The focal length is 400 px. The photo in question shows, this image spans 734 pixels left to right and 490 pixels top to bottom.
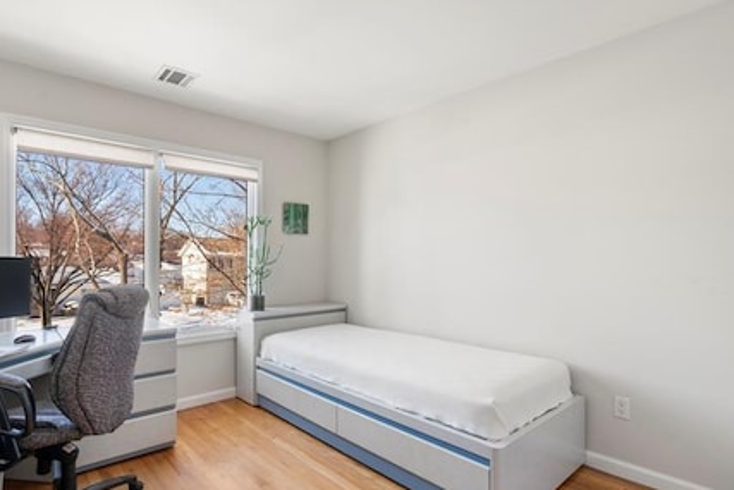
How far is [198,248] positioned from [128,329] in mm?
1768

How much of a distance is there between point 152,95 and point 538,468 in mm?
3570

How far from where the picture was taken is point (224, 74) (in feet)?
9.06

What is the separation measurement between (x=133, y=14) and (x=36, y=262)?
1728 millimetres

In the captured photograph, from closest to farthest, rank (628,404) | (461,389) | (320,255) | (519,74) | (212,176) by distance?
1. (461,389)
2. (628,404)
3. (519,74)
4. (212,176)
5. (320,255)

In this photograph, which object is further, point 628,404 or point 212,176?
point 212,176

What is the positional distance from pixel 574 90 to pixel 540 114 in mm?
225

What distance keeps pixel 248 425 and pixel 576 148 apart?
293cm

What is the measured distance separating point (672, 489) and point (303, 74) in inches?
129

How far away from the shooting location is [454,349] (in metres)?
2.91

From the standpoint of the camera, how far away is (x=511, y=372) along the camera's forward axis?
7.74 feet

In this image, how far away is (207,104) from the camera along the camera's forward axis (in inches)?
128

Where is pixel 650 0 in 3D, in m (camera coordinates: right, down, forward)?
(1.39, -1.22, 2.25)

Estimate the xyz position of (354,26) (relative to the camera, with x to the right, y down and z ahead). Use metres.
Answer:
(-0.09, -1.23, 2.31)

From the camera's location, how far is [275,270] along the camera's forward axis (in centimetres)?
388

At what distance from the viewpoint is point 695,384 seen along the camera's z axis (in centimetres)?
233

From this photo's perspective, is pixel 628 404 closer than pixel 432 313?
Yes

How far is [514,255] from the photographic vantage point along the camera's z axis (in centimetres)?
297

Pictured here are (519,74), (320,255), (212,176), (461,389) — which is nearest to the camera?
(461,389)

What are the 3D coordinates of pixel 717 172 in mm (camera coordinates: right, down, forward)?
(1744, -362, 2308)

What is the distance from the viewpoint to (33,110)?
8.06 ft

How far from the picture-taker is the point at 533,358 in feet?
8.82

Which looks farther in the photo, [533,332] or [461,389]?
[533,332]
